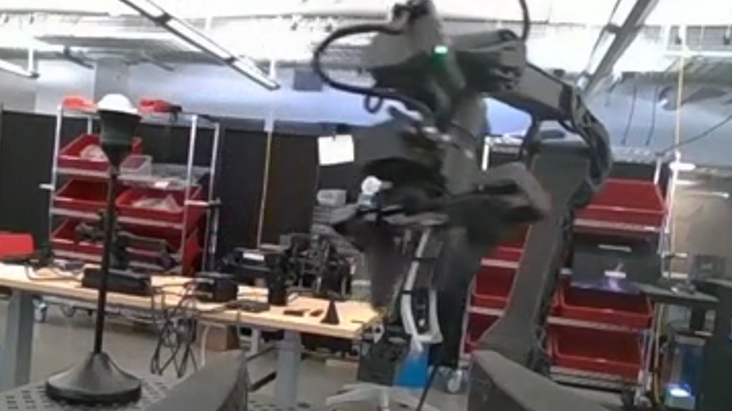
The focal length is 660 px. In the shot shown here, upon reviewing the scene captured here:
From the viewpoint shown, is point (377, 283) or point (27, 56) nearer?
point (377, 283)

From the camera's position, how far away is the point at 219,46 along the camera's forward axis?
484.4 centimetres

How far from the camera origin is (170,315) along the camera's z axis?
2.143 metres

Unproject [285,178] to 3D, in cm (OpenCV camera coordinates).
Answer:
(-58.7, -18.3, 475.1)

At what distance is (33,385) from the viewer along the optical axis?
457 millimetres

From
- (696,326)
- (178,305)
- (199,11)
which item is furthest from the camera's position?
(199,11)

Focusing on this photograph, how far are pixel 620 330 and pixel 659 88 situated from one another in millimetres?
1732

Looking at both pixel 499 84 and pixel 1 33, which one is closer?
pixel 499 84

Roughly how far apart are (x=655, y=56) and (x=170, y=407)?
16.650ft

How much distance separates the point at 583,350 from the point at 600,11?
1.964 metres

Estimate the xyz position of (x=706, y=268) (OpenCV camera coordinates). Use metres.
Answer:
(2.051, 0.397, 4.187)

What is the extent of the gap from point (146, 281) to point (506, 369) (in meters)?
2.316

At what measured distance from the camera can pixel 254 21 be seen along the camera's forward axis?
4859mm

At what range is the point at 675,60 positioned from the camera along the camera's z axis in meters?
4.660

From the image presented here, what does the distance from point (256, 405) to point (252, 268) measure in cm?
201.3

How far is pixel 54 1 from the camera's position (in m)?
4.555

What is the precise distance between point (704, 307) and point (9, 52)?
16.238ft

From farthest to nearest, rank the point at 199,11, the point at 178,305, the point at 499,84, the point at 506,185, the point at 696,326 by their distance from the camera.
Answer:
the point at 199,11 > the point at 696,326 > the point at 178,305 > the point at 499,84 > the point at 506,185

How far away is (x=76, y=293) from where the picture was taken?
7.196ft

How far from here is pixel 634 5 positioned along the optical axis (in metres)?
3.739

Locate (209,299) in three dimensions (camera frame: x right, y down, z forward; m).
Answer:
(-0.545, 0.327, 2.243)

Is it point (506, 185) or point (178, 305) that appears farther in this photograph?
point (178, 305)

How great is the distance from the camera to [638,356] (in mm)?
3892
